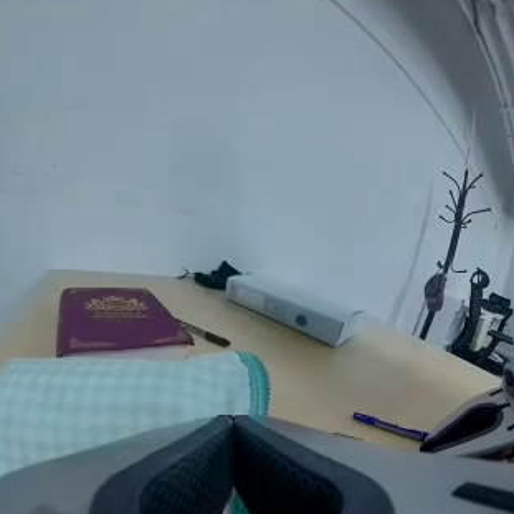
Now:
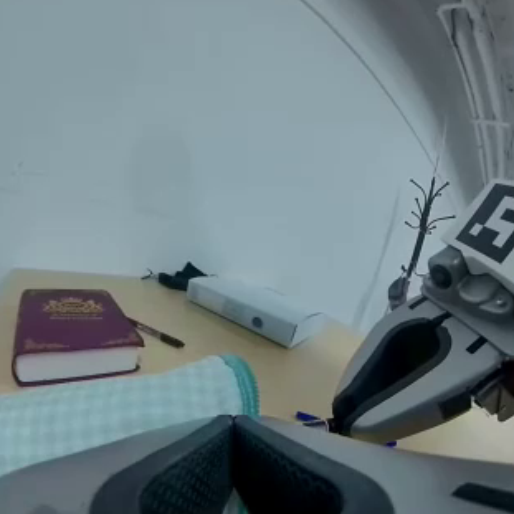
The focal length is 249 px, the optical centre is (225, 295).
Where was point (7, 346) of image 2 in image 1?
[50, 345]
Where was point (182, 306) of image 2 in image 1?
[221, 305]
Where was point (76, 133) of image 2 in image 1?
[109, 133]
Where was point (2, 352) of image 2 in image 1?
[44, 351]
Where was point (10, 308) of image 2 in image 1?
[50, 307]
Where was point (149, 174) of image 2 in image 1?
[183, 173]
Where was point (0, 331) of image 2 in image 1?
[40, 330]
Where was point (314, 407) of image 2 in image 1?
[369, 407]
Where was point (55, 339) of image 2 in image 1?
[101, 338]
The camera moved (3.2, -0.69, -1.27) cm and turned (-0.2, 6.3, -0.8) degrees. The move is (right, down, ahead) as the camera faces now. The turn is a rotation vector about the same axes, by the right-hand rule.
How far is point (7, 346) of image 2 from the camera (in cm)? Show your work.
Same point in image 1: (50, 345)
Lens distortion: too large to triangulate
Depth by eye: about 28.3 cm
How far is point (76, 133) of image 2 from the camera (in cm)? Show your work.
Same point in image 1: (109, 133)
Lens distortion: too large to triangulate
Depth by eye: about 55.4 cm
